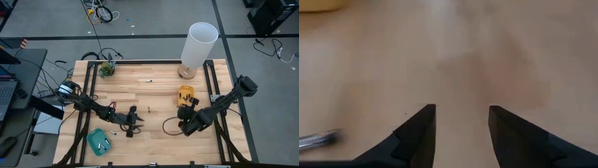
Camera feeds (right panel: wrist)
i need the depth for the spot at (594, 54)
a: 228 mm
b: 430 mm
a
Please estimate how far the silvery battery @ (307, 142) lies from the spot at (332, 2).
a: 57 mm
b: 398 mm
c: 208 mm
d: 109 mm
c
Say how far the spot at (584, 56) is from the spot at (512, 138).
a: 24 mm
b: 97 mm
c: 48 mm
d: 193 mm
d
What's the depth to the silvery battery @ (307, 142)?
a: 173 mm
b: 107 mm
a
